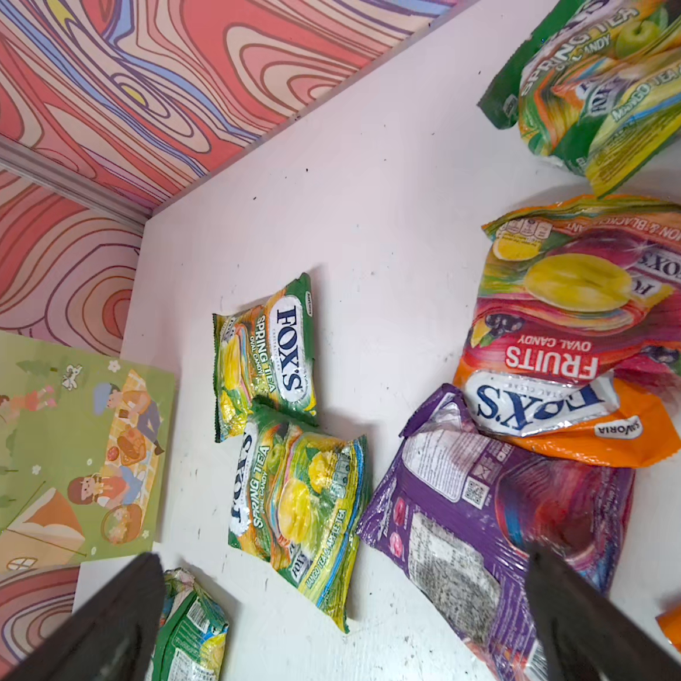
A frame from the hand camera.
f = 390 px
**Question:** In a depth map coloured red for near and blue for far, would the purple packet near x=472, y=497 be redder than the green packet near x=261, y=339?
**Answer:** yes

**Question:** If someone pokes the left side of the green packet near x=261, y=339 from the camera's perspective, does it slide closer or farther with respect to the purple packet near x=472, y=497?
**Answer:** closer

**Question:** With two side-by-side cameras at this spot, which would have the bigger pixel offset between views: the purple packet near x=472, y=497 or the green packet near x=261, y=339?
**Answer:** the purple packet

**Question:** Suppose a tracker confused the two and placed the green packet near x=261, y=339 at the purple packet near x=472, y=497's location. In the image, is its error toward the left or right?
**Answer:** right

